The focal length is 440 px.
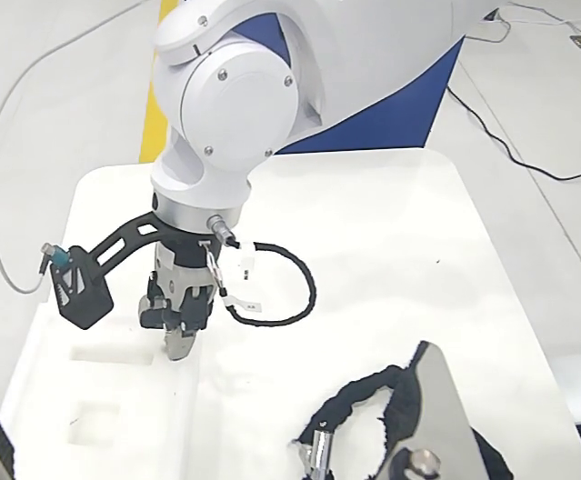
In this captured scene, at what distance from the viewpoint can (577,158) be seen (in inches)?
73.08

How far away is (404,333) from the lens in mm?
545

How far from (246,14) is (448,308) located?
16.96 inches

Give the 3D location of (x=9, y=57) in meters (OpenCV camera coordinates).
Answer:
(-1.464, -0.991, 2.206)

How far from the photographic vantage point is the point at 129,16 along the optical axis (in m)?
2.50

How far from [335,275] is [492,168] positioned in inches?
54.82

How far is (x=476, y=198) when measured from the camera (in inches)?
65.97

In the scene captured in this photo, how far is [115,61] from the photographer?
2178 mm

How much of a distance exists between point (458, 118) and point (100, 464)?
6.373 ft

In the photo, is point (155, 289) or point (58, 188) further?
point (58, 188)

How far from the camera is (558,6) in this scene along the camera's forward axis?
269.8 cm

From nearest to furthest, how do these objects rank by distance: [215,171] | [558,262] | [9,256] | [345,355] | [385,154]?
[215,171], [345,355], [385,154], [9,256], [558,262]

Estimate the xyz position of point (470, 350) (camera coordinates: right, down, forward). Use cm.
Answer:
(20.6, 12.8, 53.6)

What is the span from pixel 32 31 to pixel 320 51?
278.6cm

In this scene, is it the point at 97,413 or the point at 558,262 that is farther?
the point at 558,262

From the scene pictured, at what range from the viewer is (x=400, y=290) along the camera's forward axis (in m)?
0.59

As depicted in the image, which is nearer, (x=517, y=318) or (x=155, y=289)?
(x=155, y=289)

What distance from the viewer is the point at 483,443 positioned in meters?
0.43

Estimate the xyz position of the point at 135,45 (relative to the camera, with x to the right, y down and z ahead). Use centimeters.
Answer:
(-78.2, -99.4, 228.5)

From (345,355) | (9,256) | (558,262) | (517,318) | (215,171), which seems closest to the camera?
(215,171)

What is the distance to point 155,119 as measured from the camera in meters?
1.87

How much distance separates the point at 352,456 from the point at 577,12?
2.96 meters

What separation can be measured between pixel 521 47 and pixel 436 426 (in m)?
2.66
